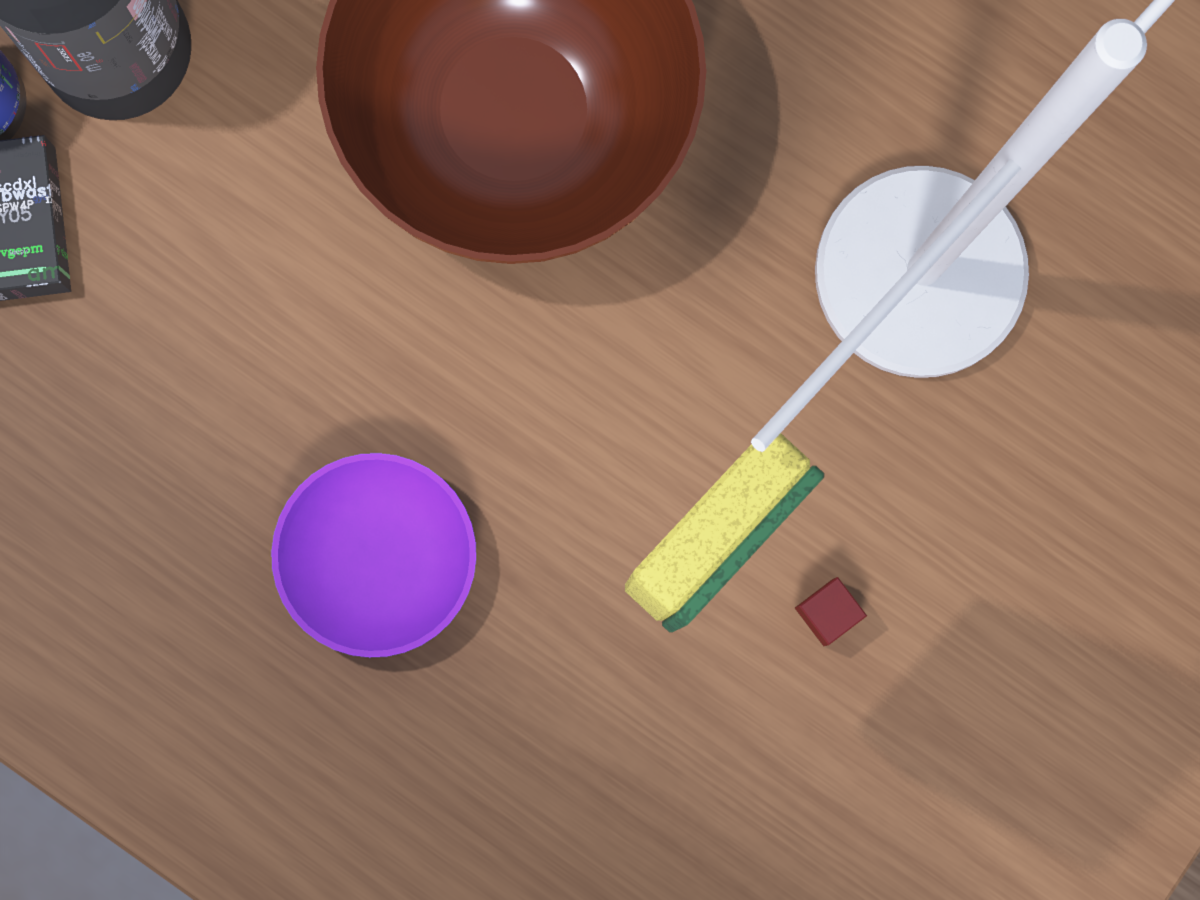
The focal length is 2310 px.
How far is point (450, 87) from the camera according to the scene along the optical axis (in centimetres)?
114.8

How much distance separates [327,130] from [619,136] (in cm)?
15.2

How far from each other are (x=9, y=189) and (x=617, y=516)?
13.13 inches

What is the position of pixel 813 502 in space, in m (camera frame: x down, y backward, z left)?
(0.026, -1.134, -0.105)

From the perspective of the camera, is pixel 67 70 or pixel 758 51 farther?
pixel 758 51

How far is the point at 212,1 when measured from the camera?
1.15 meters

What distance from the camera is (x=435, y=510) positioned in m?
1.12

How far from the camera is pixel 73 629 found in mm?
1119

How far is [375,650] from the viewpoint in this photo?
3.597ft

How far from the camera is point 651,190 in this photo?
109.2 centimetres

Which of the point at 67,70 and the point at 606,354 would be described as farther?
the point at 606,354

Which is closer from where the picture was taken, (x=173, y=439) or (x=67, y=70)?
(x=67, y=70)

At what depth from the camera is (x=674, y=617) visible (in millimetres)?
821

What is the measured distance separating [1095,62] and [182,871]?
605 mm

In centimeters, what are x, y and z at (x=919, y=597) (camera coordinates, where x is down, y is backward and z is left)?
(7.2, -113.0, -15.6)

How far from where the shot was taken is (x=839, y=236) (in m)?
1.13

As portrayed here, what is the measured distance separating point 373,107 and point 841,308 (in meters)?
0.25
